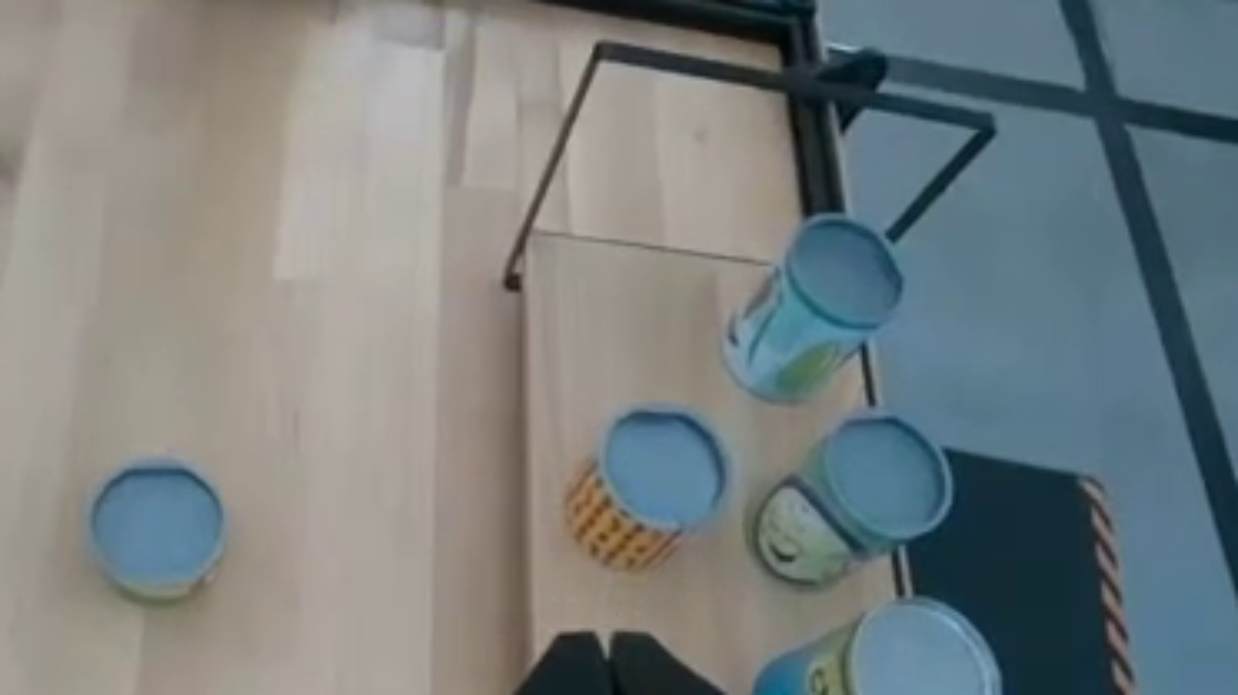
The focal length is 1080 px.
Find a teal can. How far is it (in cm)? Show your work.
Location: (823, 300)
Opposite edges: (753, 394), (875, 232)
Size in the image = √((875 − 753)² + (394 − 232)²) = 203 px
Real size ≈ 10.2 cm
Distance from the camera = focal length × real size ÷ size in the image = 1080 × 10.2 ÷ 203 = 54.3 cm
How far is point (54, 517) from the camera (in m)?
0.53
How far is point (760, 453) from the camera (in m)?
0.58
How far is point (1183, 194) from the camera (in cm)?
213.3
